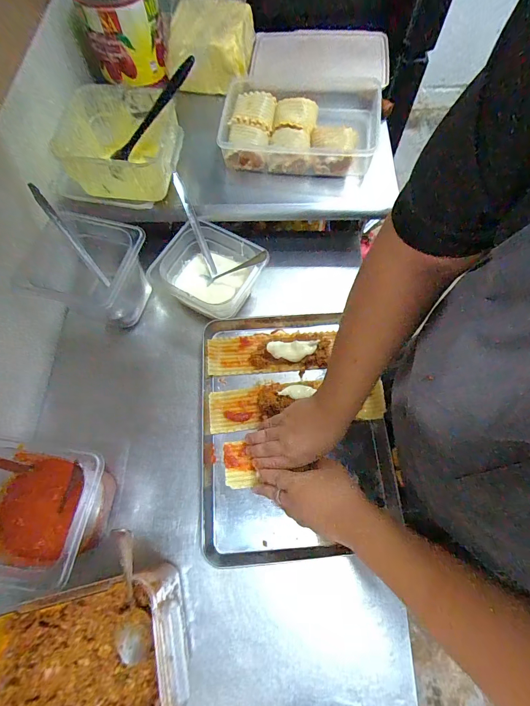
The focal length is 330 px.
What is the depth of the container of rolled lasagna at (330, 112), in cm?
66.5
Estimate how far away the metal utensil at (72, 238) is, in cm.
58.5
